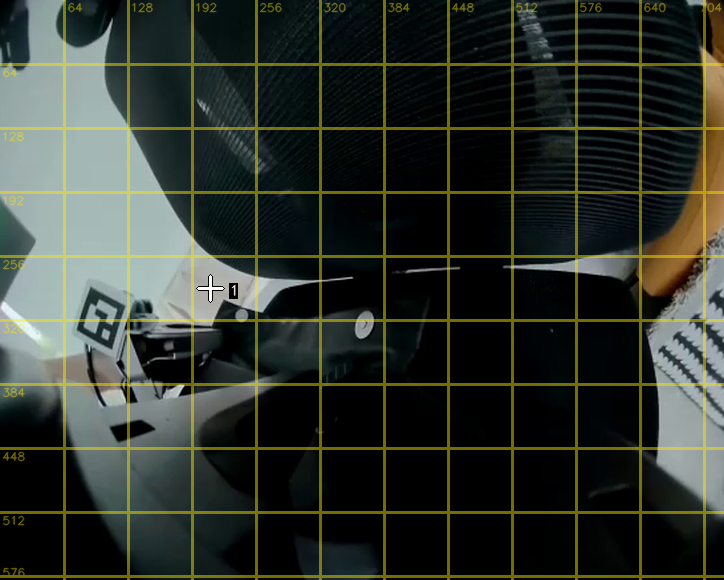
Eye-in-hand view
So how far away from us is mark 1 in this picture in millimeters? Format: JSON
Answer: {"value_mm": 642}
